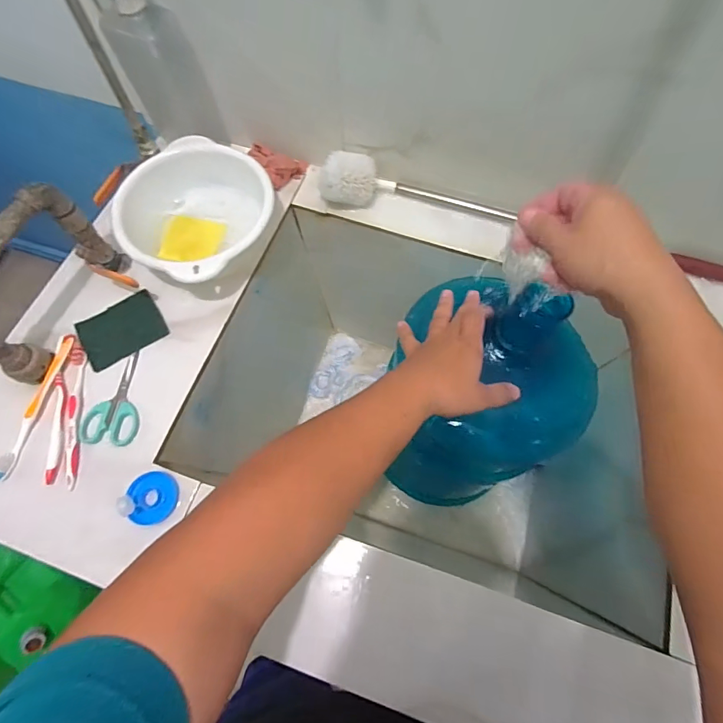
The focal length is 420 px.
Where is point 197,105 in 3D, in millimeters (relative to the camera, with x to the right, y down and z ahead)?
(-247, -386, 623)

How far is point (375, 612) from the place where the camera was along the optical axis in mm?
459

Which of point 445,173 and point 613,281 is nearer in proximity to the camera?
point 613,281

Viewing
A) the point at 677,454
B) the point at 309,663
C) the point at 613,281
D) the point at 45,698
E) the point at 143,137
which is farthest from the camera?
the point at 143,137

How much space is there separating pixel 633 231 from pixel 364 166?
399 millimetres

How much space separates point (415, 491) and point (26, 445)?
0.535 m

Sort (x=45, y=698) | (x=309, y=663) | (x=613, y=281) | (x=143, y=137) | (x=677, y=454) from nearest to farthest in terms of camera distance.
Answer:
(x=45, y=698) → (x=677, y=454) → (x=613, y=281) → (x=309, y=663) → (x=143, y=137)

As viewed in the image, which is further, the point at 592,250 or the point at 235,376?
the point at 235,376

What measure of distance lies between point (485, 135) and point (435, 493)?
55.5cm

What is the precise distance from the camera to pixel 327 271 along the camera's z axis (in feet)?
3.095

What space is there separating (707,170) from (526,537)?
677 mm

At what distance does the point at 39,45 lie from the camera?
1.003m

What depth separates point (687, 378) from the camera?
0.260 metres

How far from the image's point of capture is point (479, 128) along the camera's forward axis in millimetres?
582

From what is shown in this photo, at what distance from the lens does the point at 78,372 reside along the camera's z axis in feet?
1.797

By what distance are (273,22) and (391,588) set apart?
2.382ft

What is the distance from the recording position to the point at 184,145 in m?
0.575

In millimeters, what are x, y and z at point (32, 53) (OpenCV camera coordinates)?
(-801, -750, 1011)

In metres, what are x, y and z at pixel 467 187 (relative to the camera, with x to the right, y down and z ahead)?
(0.158, -0.260, 0.612)

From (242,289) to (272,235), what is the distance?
0.311 feet

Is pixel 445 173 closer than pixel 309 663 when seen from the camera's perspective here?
No

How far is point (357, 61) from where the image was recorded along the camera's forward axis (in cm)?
60.2

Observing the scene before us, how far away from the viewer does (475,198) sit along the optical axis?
613mm
